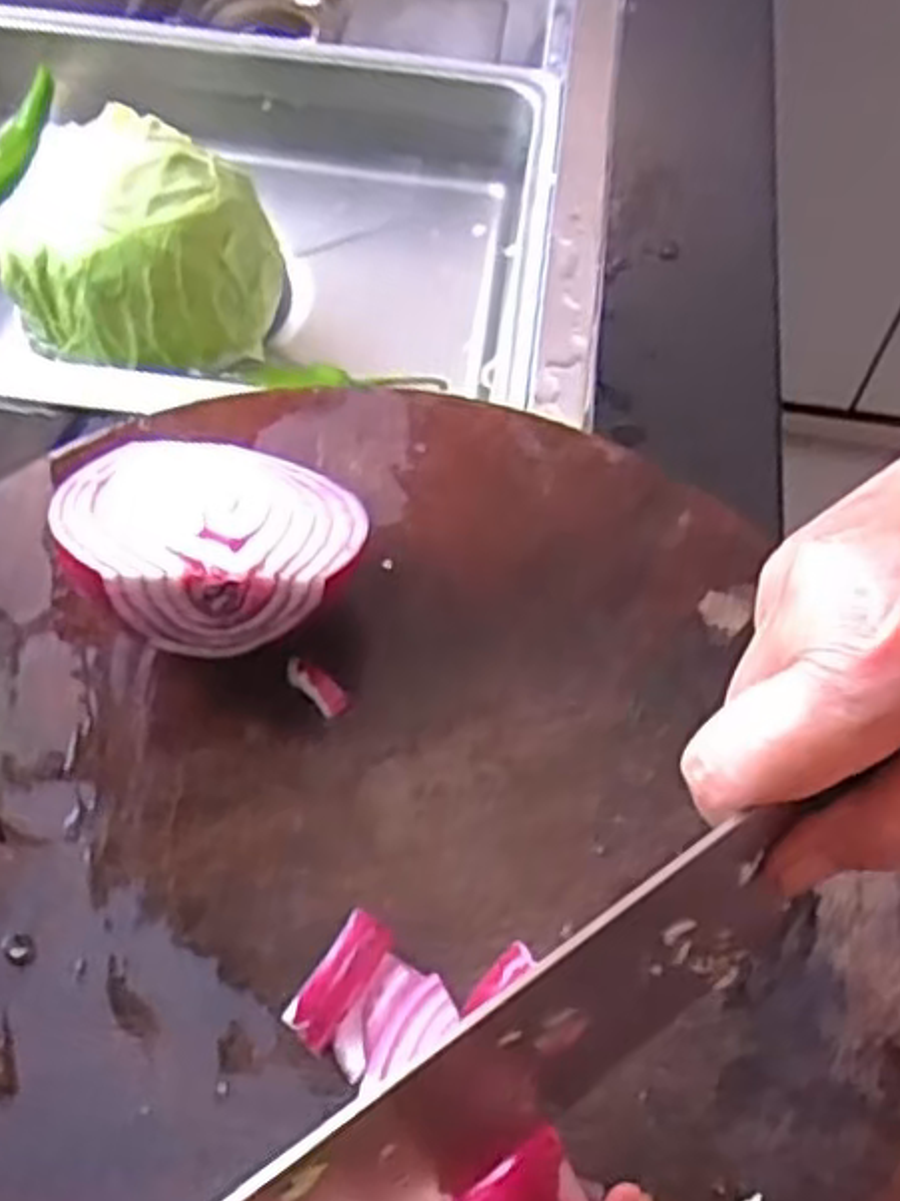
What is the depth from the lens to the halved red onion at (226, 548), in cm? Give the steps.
Opposite edges: (48, 532), (370, 532)
True span parallel to the image plane ≈ 10.0 cm
Span in the image = 370 - 48 = 322 px
Focal length ≈ 1170 px
Depth = focal length × true span / span in the image = 1170 × 10.0 / 322 = 36.3 cm
